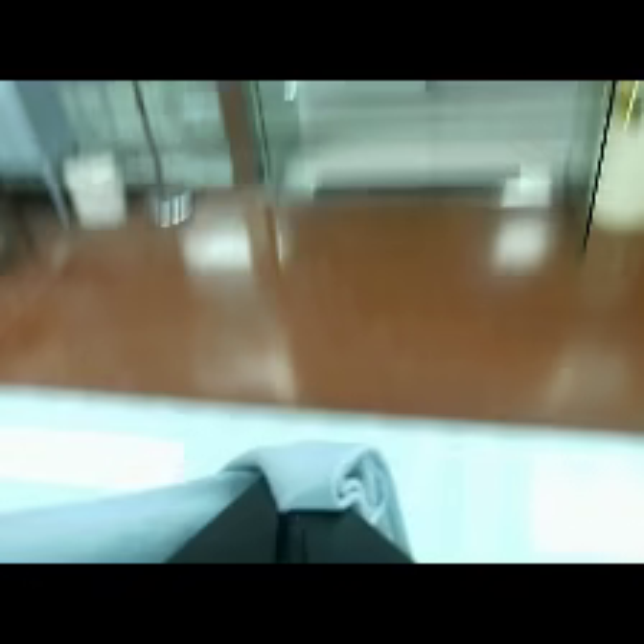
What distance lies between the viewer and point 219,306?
3.670 ft

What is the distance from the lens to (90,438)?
37.20 inches

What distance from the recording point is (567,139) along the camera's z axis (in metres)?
1.033

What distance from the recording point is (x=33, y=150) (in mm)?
1236

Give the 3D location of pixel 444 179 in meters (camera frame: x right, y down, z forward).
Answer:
(0.280, -0.306, 1.123)

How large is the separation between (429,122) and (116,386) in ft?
2.137

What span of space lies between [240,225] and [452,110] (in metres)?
0.439

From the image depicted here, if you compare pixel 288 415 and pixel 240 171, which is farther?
pixel 240 171

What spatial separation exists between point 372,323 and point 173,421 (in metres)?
0.342

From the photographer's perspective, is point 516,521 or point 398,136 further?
point 398,136

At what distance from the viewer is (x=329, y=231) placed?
1223mm

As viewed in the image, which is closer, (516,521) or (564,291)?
(516,521)

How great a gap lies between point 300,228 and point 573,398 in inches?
23.07

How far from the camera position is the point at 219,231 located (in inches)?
49.85

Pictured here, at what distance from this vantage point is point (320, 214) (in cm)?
126.7

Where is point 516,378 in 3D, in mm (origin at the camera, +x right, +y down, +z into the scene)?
(330, 27, 919)

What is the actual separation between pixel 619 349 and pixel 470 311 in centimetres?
21.3

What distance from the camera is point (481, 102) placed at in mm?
1021

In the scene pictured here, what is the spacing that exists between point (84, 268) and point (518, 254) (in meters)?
0.786

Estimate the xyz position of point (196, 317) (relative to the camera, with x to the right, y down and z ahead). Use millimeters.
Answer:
(-139, -70, 1109)

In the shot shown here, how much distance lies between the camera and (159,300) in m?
1.156
